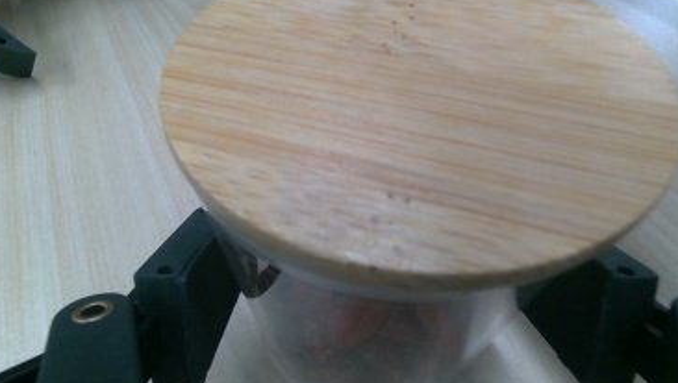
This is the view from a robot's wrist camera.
**Question:** Given the spot at pixel (112, 167) and the spot at pixel (43, 259), return the one closer to the camera.
**Answer:** The spot at pixel (43, 259)

**Question:** Range to the spot at pixel (506, 380) (millimeters)? A rough figure will do.
**Answer:** 116 millimeters

**Question:** Give the depth of the spot at pixel (126, 152) relative to the camera. I need it in millimeters. A rough figure will do.
**Answer:** 169 millimeters

**Question:** How much distance lies between the spot at pixel (506, 380) and the spot at pixel (67, 252), point to point (millimeters)? A rough figure will do.
**Answer:** 150 millimeters

**Question:** Say which is more distant from the camera: the spot at pixel (67, 252) or the spot at pixel (147, 91).
**Answer:** The spot at pixel (147, 91)

